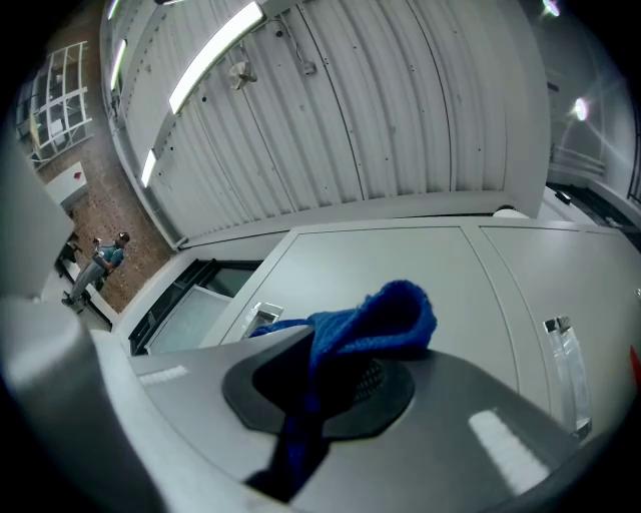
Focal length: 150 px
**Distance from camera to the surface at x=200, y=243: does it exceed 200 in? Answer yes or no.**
no

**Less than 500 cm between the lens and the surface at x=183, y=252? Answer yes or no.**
yes

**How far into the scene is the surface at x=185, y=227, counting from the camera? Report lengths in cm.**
That's 269.5 cm.

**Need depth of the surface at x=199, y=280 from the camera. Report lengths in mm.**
2103 mm, roughly.

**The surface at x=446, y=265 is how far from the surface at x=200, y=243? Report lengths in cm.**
It's about 333.1 cm.

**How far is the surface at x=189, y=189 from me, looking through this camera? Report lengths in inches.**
73.5 in from the camera.

